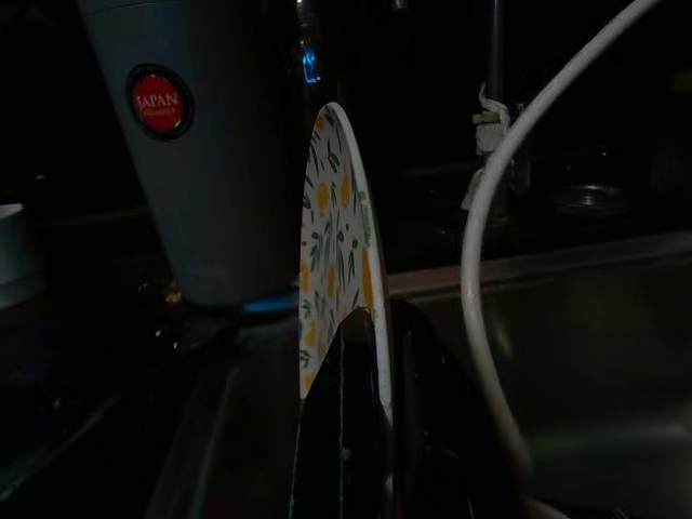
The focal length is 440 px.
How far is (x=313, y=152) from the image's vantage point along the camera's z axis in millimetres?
197

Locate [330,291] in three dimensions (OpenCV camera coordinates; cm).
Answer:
(-0.5, 1.6, 18.4)

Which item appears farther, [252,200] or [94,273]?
[94,273]

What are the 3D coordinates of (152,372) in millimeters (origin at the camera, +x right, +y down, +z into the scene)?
(-125, 79, 288)

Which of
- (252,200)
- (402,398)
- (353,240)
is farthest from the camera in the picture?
(252,200)

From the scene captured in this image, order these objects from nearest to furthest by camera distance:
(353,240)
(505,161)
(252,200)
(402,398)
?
1. (402,398)
2. (353,240)
3. (505,161)
4. (252,200)

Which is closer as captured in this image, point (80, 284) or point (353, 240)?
point (353, 240)

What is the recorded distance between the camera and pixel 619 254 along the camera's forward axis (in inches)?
15.89

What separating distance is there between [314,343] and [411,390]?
0.16 m

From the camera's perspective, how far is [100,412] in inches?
10.04

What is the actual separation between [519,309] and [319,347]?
25.7cm

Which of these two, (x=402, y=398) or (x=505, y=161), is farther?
(x=505, y=161)

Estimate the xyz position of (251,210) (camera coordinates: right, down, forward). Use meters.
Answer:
(-0.071, -0.032, 0.341)

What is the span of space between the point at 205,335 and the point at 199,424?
0.08 m

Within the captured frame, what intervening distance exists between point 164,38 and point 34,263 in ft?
0.89

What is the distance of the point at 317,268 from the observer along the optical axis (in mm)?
207

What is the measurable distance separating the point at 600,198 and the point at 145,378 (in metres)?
0.44

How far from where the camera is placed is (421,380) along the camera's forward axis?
7.2 cm

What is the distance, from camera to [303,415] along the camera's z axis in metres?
0.07

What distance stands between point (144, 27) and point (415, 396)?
1.012 feet

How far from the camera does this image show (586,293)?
1.313 feet

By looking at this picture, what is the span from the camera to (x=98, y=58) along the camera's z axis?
302mm

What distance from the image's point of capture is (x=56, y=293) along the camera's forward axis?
0.43 meters
